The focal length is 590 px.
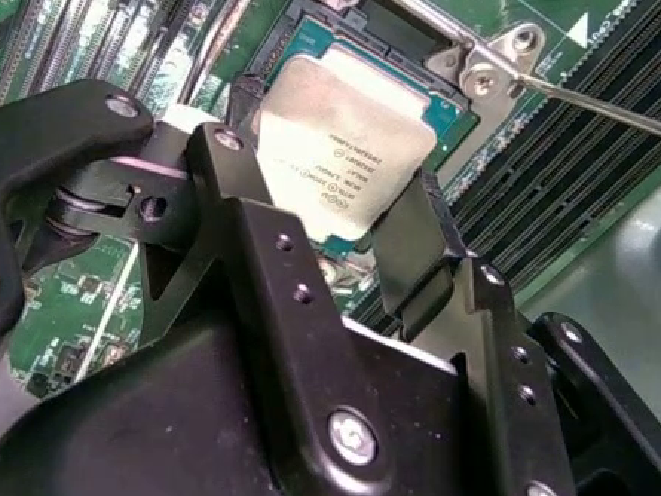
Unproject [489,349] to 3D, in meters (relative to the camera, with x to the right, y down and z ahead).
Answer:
(0.025, 0.016, 0.098)

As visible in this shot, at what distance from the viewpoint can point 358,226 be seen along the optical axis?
0.521ft

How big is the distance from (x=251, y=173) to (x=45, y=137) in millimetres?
36

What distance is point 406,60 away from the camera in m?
0.140

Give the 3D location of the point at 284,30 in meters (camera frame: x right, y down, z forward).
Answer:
(-0.011, -0.050, 0.132)

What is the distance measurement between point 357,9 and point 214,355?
0.303 feet

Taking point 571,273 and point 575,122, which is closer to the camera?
point 575,122

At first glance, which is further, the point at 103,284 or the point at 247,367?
the point at 103,284

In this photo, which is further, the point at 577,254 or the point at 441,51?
the point at 577,254

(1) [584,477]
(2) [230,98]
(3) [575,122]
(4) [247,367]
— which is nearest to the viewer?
(4) [247,367]

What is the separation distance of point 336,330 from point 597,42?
0.360 ft

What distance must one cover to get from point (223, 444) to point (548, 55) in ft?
0.407

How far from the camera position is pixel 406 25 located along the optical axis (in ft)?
0.444

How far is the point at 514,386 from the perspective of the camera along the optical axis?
0.299 ft

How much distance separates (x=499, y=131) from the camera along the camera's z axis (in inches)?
6.09

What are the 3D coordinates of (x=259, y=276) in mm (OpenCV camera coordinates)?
(-9, 4, 77)

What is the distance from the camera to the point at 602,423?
0.354 feet

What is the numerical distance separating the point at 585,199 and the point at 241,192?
113 millimetres

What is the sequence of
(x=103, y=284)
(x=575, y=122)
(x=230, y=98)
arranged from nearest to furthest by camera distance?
(x=230, y=98), (x=575, y=122), (x=103, y=284)

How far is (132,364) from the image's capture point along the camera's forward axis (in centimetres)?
6.5

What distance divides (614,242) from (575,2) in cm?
7.5

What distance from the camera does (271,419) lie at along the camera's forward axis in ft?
0.215

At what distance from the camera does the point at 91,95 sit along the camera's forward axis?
9.9 centimetres
